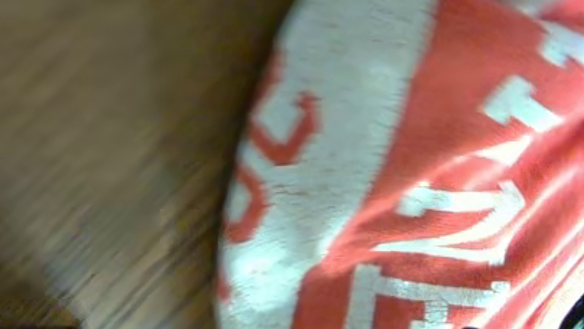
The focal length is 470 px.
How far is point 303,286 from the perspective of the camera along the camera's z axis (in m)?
0.097

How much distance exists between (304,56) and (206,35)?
19 millimetres

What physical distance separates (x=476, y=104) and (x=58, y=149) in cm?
7.1

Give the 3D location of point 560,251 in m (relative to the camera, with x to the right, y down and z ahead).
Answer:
(0.077, 0.025, 0.135)

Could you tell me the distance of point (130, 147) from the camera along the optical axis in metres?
0.084

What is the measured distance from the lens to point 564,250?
13.6 cm

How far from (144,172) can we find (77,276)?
2.4 cm

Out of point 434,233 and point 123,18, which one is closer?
point 123,18

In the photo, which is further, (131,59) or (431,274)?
(431,274)

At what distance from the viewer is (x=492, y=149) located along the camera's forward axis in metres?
0.089

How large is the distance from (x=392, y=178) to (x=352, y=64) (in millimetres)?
22

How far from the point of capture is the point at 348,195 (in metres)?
0.087

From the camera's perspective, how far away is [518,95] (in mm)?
82

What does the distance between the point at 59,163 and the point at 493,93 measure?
7.4 cm

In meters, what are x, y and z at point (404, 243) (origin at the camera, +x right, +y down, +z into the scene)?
(0.024, 0.017, 0.100)

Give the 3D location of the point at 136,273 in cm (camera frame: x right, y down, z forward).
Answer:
(-3.3, 2.3, 9.5)

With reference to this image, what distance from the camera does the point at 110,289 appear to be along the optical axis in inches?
3.65

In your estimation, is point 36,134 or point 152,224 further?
point 152,224

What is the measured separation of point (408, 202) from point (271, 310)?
0.037 m

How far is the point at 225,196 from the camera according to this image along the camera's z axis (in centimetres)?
10.3

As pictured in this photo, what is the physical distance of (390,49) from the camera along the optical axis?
0.078 m
